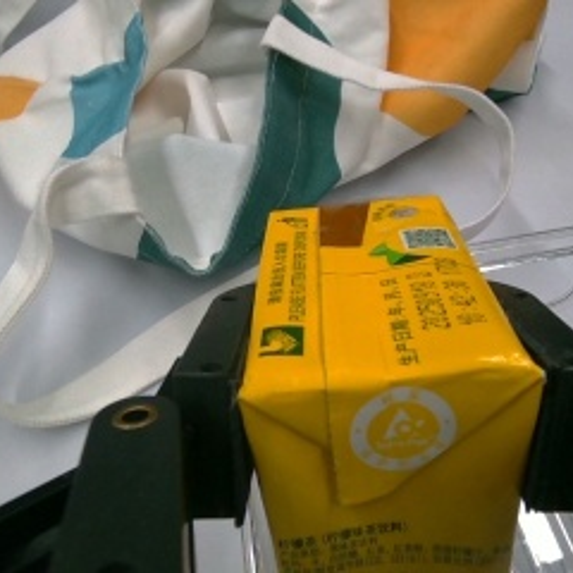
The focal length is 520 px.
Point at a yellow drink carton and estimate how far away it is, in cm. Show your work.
Position in the image: (392, 392)
Edge pixels: (244, 385), (540, 385)
Span in pixels = 540 - 244 = 296 px
Real span ≈ 3.8 cm
Distance = focal length × real span / span in pixels = 520 × 3.8 / 296 = 6.7 cm
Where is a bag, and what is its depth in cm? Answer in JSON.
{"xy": [180, 115], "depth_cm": 30.2}
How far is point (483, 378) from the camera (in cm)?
6.4
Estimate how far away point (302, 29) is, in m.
0.271
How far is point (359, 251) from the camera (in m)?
0.087
